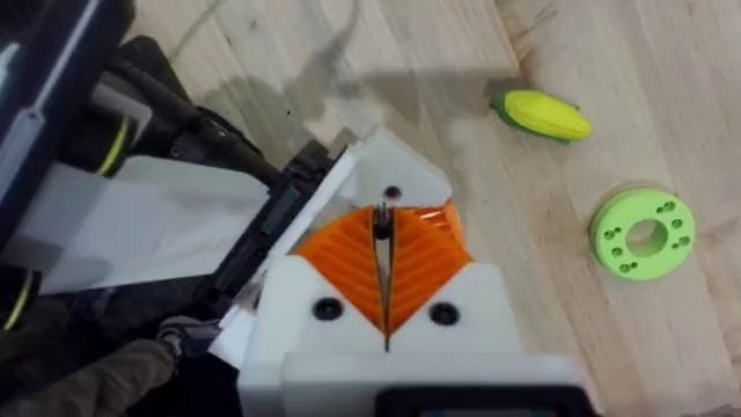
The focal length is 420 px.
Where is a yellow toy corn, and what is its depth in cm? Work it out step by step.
Pixel: (544, 114)
Edges: (491, 97), (591, 130)
Span in pixels = sqrt((591 - 491)^2 + (130 - 97)^2) = 105 px
Physical span: about 9.2 cm
Distance from the camera = focal length * physical span / span in pixels = 420 * 9.2 / 105 = 36.8 cm
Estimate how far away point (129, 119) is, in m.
0.13
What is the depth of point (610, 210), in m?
0.39
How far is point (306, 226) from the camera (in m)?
0.22
